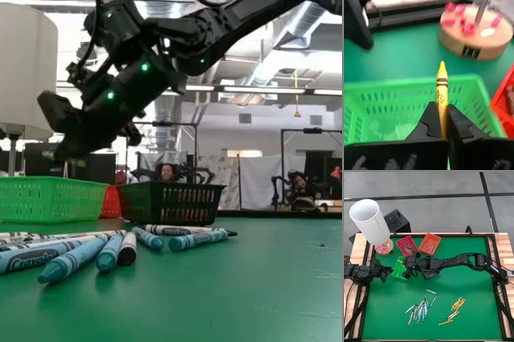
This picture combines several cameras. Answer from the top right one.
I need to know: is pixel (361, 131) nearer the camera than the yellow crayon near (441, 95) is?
no
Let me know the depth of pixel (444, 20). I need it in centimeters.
27.6
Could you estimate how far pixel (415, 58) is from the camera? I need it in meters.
0.264
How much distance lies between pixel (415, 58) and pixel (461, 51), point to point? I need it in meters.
0.080
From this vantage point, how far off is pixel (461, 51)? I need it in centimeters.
26.7
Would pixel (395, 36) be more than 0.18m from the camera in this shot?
yes
